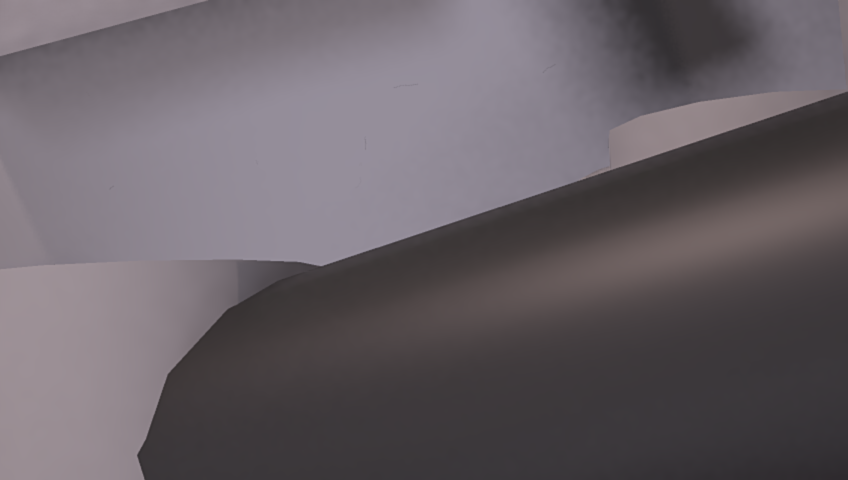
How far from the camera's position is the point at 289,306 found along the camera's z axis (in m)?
0.228

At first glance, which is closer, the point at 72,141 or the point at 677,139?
the point at 677,139

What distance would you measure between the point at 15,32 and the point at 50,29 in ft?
0.060

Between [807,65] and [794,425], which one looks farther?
[807,65]

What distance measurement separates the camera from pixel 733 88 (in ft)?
1.808

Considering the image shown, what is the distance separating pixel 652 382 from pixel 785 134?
5.5 cm

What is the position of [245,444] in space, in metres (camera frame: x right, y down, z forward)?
(-0.041, 0.047, 0.215)

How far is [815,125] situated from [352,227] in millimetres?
371

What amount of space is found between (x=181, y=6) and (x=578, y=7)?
0.753 feet

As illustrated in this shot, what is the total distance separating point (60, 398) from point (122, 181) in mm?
320

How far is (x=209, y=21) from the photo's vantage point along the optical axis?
541 millimetres

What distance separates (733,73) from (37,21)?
39.1 cm

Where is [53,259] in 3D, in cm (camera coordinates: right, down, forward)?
(-20.6, 1.1, 52.4)

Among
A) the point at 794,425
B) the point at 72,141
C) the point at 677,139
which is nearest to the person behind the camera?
the point at 794,425

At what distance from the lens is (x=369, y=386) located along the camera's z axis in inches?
7.96

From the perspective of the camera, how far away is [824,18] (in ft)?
1.829

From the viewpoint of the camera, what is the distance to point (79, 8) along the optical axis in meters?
0.502

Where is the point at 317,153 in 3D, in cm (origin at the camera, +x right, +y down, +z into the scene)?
(-6.1, -4.9, 53.6)

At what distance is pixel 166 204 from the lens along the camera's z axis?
53.0 cm

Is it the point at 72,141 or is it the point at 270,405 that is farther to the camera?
the point at 72,141

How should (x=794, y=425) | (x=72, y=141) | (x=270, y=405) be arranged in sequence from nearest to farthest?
(x=794, y=425)
(x=270, y=405)
(x=72, y=141)

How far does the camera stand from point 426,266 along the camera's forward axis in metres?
0.212

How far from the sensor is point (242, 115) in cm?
53.7
